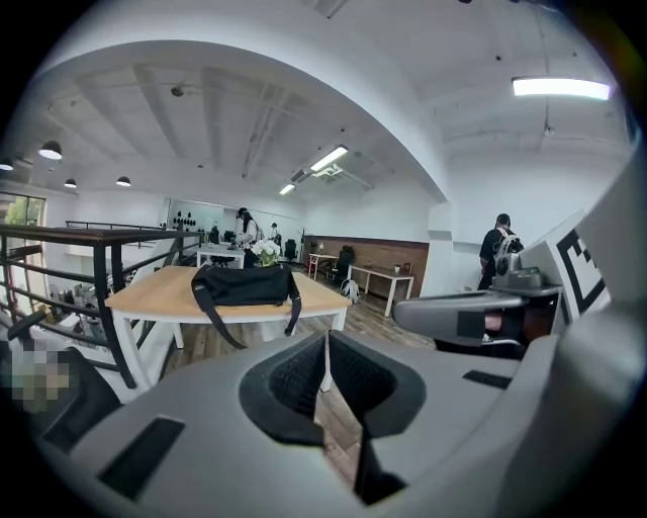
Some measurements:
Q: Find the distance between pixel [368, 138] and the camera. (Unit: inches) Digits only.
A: 100.2
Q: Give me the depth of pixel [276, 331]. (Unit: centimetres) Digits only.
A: 162.8
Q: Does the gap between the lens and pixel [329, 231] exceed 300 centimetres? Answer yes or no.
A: Yes.
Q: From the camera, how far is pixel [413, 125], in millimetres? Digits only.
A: 1308
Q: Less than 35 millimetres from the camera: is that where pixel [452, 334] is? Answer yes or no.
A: No.
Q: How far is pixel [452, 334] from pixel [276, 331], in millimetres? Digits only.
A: 1858
